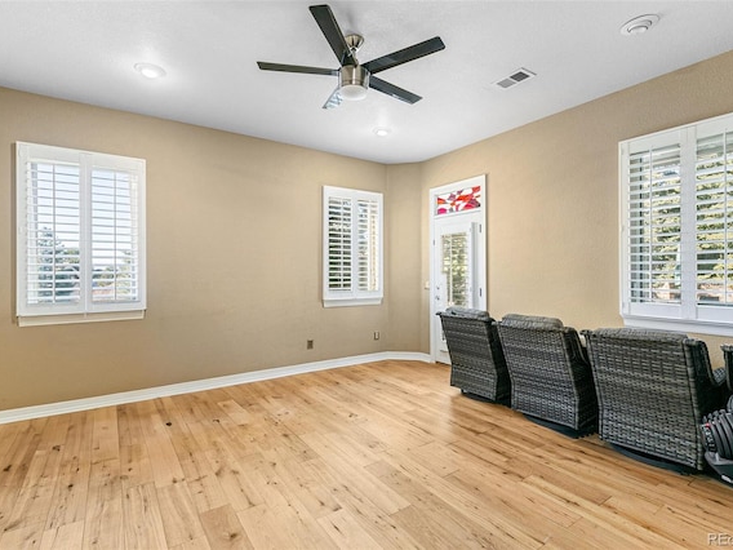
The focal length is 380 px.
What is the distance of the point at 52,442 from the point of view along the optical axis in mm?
3154

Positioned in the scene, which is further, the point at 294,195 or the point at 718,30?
the point at 294,195

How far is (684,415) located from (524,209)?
2643mm

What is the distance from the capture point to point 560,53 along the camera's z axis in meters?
2.94

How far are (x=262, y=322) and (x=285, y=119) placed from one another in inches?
98.0

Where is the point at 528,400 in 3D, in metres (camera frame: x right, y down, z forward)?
(1.49, 1.15, 3.43)

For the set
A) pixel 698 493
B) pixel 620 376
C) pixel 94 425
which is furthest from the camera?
pixel 94 425

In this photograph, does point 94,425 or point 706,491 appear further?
point 94,425

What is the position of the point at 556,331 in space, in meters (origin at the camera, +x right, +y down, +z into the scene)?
(1.55, 0.46, 3.03)

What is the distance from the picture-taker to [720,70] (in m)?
2.94

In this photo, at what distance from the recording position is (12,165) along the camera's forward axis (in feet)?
11.9

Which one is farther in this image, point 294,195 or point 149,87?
point 294,195

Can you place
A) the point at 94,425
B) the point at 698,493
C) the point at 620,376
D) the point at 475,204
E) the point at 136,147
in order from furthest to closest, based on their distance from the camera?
the point at 475,204 → the point at 136,147 → the point at 94,425 → the point at 620,376 → the point at 698,493

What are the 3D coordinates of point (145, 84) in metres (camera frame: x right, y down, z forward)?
(-2.02, -1.74, 3.53)

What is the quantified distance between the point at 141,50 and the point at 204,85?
0.60m

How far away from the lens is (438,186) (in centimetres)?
561

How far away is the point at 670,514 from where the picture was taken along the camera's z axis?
80.9 inches

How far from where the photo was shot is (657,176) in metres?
3.29

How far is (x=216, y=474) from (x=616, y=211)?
408 cm

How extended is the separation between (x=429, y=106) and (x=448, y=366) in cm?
347

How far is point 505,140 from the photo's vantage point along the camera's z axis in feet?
15.2

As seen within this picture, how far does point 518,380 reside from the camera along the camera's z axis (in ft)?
11.5

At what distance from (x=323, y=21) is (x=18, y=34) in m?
2.32
